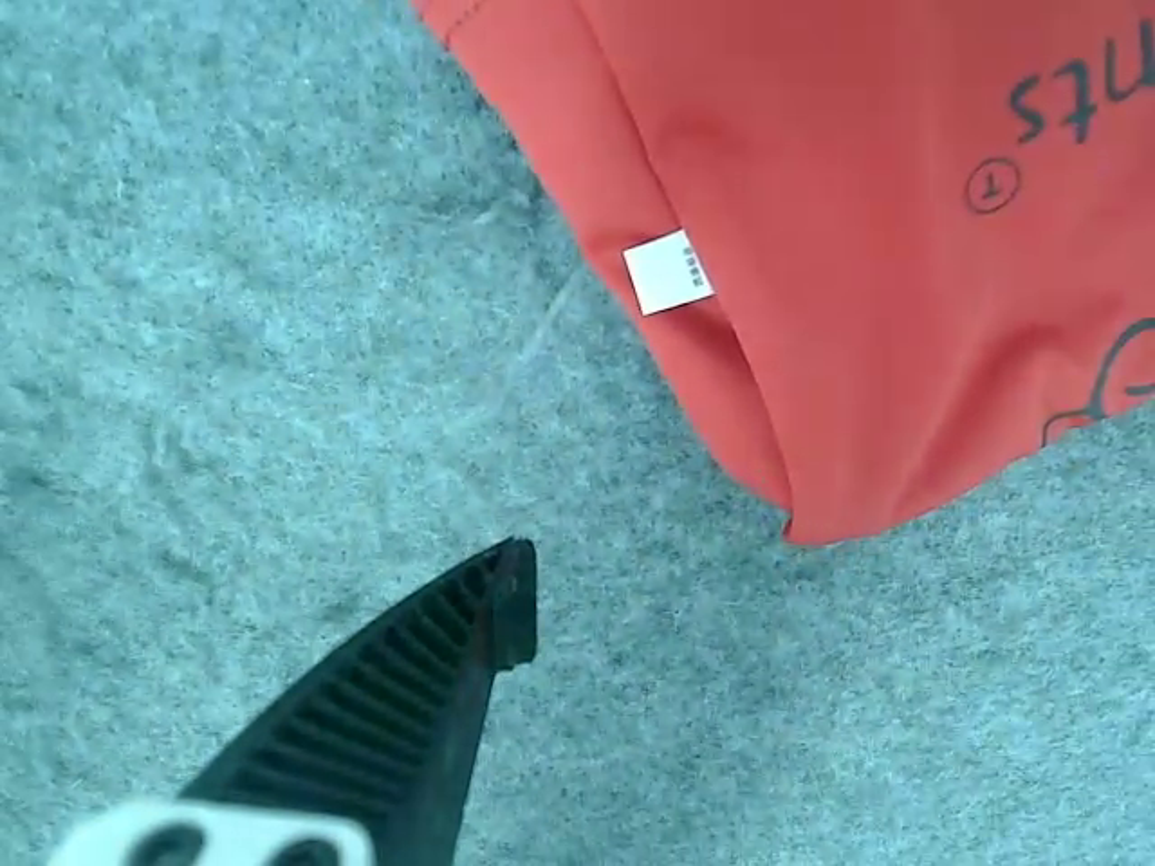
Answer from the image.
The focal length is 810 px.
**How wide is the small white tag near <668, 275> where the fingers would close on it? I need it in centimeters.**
1.4 centimeters.

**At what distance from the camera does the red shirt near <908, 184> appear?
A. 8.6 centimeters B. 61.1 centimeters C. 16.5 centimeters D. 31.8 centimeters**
C

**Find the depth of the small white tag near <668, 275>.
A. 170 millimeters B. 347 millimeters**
A

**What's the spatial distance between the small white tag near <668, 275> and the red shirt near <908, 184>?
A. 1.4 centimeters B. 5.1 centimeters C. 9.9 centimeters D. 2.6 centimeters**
B

